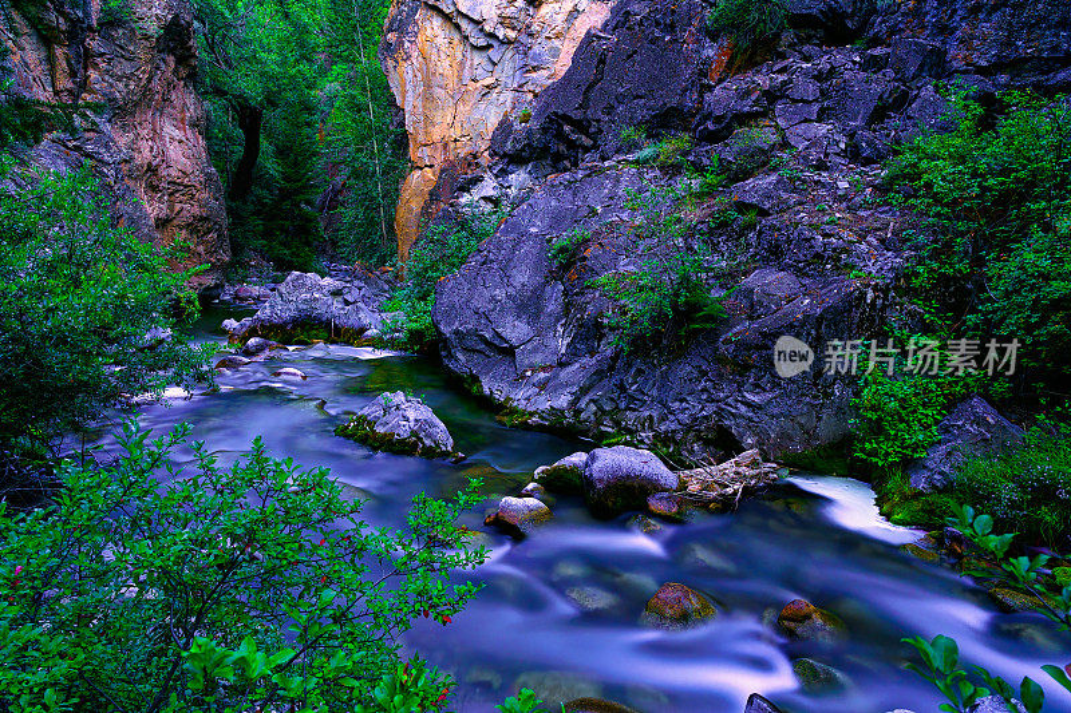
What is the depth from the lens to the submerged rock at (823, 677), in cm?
342.8
